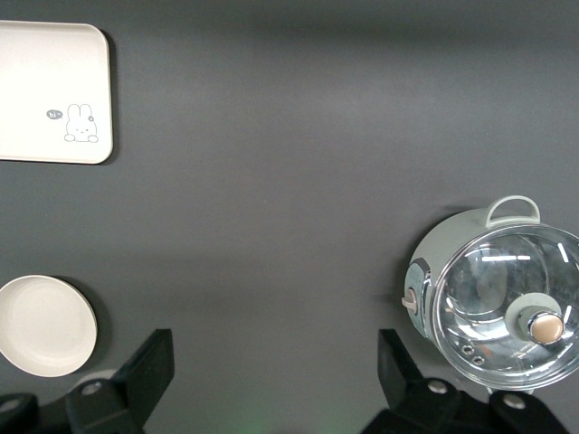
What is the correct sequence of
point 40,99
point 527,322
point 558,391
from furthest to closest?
point 558,391, point 40,99, point 527,322

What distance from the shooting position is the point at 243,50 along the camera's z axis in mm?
560

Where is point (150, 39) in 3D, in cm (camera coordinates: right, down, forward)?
(-23.0, -29.1, 56.4)

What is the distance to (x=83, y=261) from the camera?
2.087ft

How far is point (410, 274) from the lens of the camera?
0.547 metres

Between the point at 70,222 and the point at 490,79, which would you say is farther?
the point at 70,222

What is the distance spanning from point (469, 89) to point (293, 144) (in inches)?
11.54

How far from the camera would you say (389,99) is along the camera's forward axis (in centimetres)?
56.3

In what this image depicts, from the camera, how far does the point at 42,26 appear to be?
0.565 m

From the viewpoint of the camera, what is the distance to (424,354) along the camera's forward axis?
636 mm

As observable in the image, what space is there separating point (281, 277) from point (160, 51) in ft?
1.403

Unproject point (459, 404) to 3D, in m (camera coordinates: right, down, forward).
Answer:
(0.047, 0.053, 0.098)

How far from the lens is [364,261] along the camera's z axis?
0.612m

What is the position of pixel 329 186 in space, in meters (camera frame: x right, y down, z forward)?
(0.063, -0.053, 0.591)

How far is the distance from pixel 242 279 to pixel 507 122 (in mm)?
516

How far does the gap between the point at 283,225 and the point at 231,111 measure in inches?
8.25

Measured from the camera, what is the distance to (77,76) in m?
0.577

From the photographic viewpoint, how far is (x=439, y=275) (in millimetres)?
476

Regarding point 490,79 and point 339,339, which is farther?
point 339,339

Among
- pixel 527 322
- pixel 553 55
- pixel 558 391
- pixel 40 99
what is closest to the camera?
pixel 527 322

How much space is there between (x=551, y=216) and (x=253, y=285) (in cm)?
52.1

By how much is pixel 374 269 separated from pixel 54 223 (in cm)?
57.9

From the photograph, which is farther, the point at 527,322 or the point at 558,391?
the point at 558,391
